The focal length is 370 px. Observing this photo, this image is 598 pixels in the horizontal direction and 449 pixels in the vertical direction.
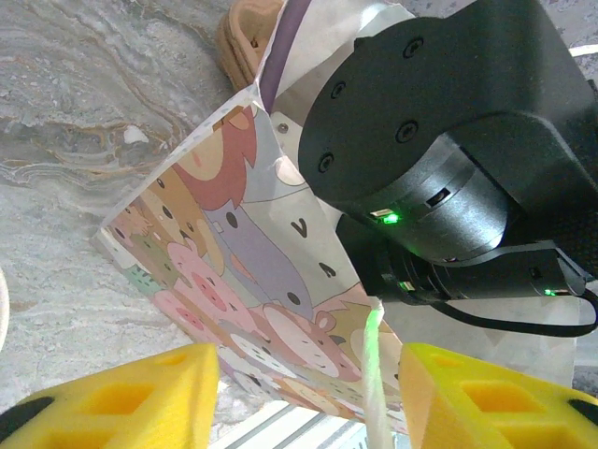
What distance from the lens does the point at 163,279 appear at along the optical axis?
0.826 feet

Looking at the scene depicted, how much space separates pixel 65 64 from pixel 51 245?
15.7cm

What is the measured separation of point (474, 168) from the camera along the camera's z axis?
0.291 feet

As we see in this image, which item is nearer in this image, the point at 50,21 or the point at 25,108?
the point at 25,108

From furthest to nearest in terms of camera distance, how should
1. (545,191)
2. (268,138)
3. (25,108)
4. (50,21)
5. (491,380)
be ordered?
(50,21) > (25,108) > (268,138) > (545,191) > (491,380)

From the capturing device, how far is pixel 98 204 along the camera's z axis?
309 millimetres

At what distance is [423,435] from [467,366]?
1.7 cm

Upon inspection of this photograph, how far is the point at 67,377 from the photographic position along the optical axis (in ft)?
0.90

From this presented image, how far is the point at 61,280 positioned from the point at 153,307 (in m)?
0.07

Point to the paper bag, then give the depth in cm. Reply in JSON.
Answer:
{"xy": [215, 261], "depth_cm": 18.2}

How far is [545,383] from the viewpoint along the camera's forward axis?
0.07 metres

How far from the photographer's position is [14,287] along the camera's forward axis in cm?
26.4

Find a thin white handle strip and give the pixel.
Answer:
(375, 366)

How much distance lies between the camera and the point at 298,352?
0.19 m

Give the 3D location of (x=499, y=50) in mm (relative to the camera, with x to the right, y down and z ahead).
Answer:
(41, -37, 76)

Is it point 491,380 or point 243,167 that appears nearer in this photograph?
point 491,380

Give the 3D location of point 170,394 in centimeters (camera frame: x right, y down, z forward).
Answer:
(-2.4, 3.0, 6.5)

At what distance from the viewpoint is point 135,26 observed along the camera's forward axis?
357mm

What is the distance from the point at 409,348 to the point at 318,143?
62mm
